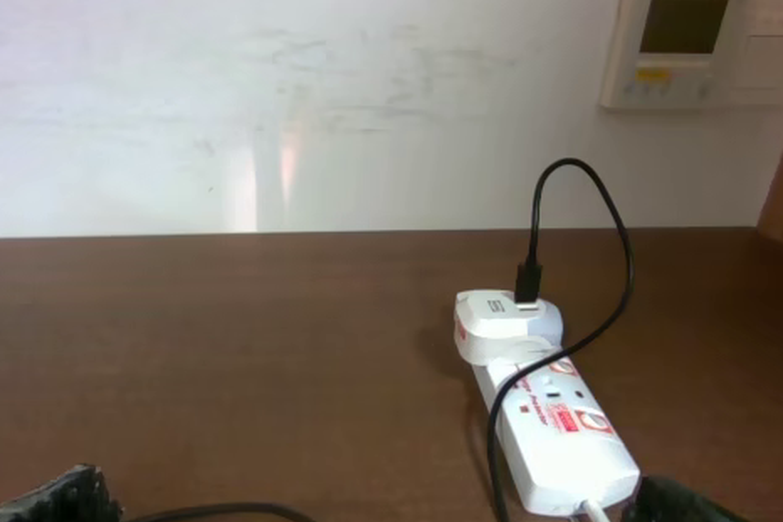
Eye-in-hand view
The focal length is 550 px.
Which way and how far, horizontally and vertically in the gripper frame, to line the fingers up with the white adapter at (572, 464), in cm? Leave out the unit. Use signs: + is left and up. -10.6, -13.4
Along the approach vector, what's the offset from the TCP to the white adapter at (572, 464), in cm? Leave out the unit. 15.9
